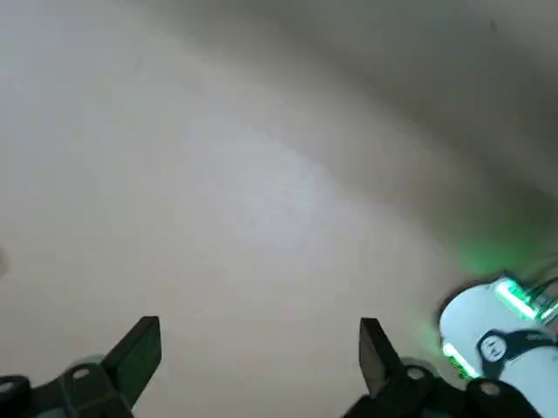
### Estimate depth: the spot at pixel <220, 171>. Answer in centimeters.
49.7 cm

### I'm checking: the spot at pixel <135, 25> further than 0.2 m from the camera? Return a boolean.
true

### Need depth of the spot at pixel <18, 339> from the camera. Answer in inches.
22.4 in

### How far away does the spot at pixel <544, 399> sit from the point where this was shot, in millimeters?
453 mm

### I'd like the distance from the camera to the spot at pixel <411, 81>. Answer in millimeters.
477 mm

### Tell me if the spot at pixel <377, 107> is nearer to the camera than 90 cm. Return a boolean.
true

